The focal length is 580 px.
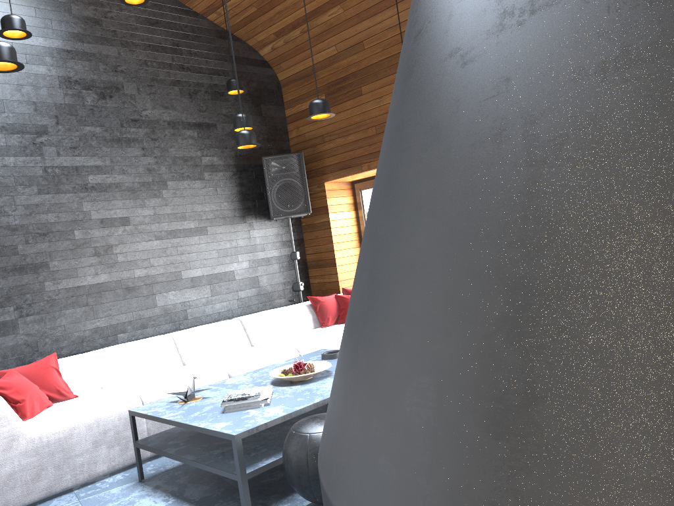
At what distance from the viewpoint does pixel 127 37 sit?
18.9 ft

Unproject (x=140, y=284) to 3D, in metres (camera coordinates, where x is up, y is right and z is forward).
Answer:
(-0.31, -1.89, 5.63)

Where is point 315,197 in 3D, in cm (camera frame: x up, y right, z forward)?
(64, -25, 690)

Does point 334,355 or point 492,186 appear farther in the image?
point 334,355

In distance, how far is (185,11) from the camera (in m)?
6.25

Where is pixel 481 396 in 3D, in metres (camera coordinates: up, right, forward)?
(-0.12, 0.12, 0.50)

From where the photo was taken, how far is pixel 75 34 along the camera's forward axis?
17.7ft

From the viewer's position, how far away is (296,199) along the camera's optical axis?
252 inches

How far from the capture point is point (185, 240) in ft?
19.7

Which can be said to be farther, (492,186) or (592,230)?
(492,186)

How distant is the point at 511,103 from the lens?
544 millimetres

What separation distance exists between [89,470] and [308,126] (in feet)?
14.7

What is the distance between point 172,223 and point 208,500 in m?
3.42

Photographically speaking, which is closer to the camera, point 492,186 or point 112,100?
point 492,186

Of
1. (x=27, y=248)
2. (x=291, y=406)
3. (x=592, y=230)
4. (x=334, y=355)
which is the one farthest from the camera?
(x=27, y=248)

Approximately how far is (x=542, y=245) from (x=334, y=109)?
624 centimetres

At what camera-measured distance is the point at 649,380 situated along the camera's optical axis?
41cm

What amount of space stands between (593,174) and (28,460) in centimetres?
367

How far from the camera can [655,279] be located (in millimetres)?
423

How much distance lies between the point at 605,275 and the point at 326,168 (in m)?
6.36

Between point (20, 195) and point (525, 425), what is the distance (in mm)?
5353

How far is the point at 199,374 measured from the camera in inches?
167

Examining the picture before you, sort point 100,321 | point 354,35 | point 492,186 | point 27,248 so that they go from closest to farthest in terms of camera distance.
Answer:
point 492,186 < point 27,248 < point 100,321 < point 354,35
